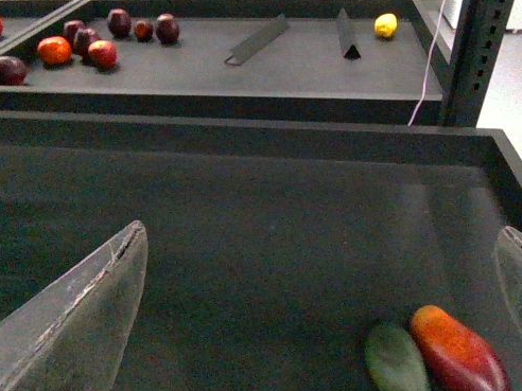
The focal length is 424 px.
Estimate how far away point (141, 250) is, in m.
0.100
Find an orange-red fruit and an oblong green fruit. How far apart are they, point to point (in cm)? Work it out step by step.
Orange-red fruit: pixel (457, 351), depth: about 45.1 cm
Oblong green fruit: pixel (396, 360), depth: about 44.6 cm
Difference in the image plane: about 6.8 cm
Depth difference = 45.1 - 44.6 = 0.5 cm
Total distance = sqrt(difference in the image plane^2 + depth difference^2) = sqrt(6.8^2 + 0.5^2) = 6.8 cm
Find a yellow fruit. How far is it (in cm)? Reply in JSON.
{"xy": [385, 24], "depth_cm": 130.7}
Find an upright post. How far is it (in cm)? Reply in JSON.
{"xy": [488, 2], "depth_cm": 65.5}
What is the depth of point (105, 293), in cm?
7.8
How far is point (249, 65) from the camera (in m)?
1.179
